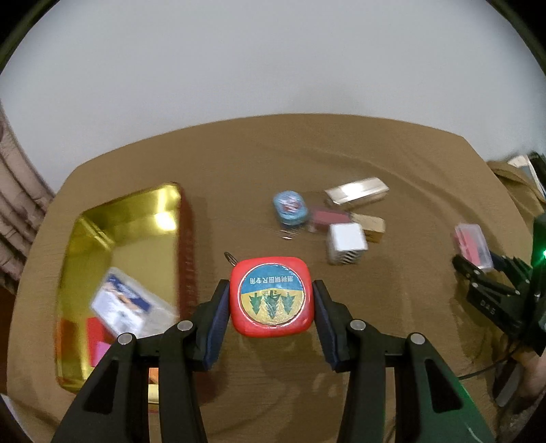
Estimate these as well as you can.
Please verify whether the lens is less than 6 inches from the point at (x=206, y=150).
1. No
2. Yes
1
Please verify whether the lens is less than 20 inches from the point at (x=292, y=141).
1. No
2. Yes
2
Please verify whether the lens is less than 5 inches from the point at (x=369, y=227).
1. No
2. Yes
1
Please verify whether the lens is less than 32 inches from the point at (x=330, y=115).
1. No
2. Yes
2
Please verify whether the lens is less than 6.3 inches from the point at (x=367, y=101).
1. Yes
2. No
2
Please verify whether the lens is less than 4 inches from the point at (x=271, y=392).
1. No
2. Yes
1
